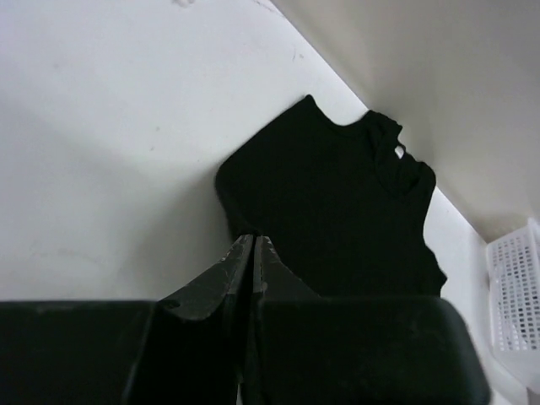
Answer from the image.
What is the distance between the camera and the point at (329,129), in millimetres? Number only.
516
What is the distance between the camera and the point at (353,78), in millimetres? Number only.
609
What is the distance between the camera and the point at (134,51), in millimetres? Number only.
340
What is the distance between the camera and the point at (376,55), in millimetres? Number only.
567
